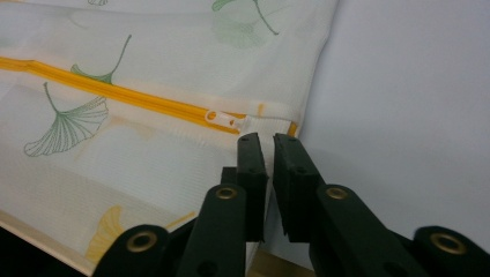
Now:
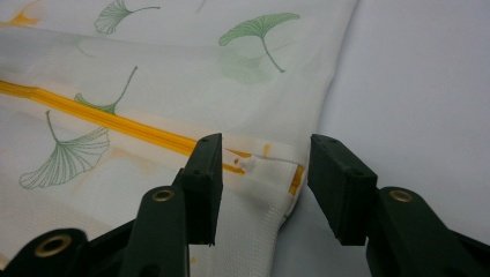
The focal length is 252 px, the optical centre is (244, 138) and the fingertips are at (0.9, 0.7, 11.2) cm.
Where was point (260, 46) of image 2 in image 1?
[254, 10]
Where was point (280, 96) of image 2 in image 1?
[274, 58]
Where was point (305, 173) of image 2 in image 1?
[299, 130]
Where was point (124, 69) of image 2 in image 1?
[118, 39]
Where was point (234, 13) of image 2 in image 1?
out of view
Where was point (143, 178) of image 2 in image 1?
[142, 142]
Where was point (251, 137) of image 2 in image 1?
[246, 98]
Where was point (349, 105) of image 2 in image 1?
[343, 65]
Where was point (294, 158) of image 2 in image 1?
[287, 116]
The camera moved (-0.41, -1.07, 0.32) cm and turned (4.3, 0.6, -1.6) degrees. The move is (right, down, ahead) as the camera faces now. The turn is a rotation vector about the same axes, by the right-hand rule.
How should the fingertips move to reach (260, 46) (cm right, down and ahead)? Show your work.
Match in image 1: (254, 10)
Lens distortion: small
Corrected for the turn = (254, 10) rotated by (-4.3, -0.6, 1.6) degrees = (254, 33)
Parallax in y = 33 − 46 = -13 px
Pixels from centre = 33 − 138 = -105 px
Depth = (focal length × move down − pixels from centre × move ahead) ÷ parallax = (252 × (-1.07) − (-105) × 0.32) ÷ (-13) = (-269.64 − (-33.6)) ÷ (-13) = -236.04 ÷ (-13) = 18.2 cm
Right of the camera = (x − centre x) × depth ÷ focal length = (260 − 244) × 18.2 ÷ 252 = 1.2 cm
Down from the camera = (y − centre y) × depth ÷ focal length = (46 − 138) × 18.2 ÷ 252 = -6.6 cm
Offset = (right, down, depth) − fingertips = (1.2, -6.6, 18.2) − (0.9, 0.7, 11.2) = (0.3, -7.3, 7.0) cm
Between the fingers? no
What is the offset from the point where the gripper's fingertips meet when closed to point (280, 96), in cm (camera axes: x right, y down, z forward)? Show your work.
Match in image 1: (274, 58)
Lens distortion: small
Corrected for the turn = (274, 58) rotated by (-4.3, -0.6, 1.6) degrees = (273, 79)
Parallax in y = 79 − 96 = -17 px
Pixels from centre = 79 − 138 = -59 px
Depth = (focal length × move down − pixels from centre × move ahead) ÷ parallax = (252 × (-1.07) − (-59) × 0.32) ÷ (-17) = (-269.64 − (-18.88)) ÷ (-17) = -250.76 ÷ (-17) = 14.8 cm
Right of the camera = (x − centre x) × depth ÷ focal length = (280 − 244) × 14.8 ÷ 252 = 2.1 cm
Down from the camera = (y − centre y) × depth ÷ focal length = (96 − 138) × 14.8 ÷ 252 = -2.5 cm
Offset = (right, down, depth) − fingertips = (2.1, -2.5, 14.8) − (0.9, 0.7, 11.2) = (1.2, -3.2, 3.6) cm
Between the fingers? no
